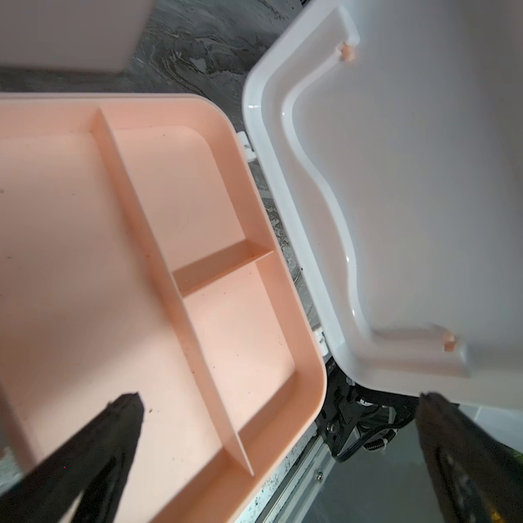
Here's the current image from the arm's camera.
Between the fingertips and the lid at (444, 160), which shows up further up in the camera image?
In the camera image, the lid at (444, 160) appears further up.
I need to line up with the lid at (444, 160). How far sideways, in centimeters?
It's 8.2 centimeters right.
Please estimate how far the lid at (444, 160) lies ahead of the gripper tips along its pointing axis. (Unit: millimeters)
89 millimeters in the pointing direction.
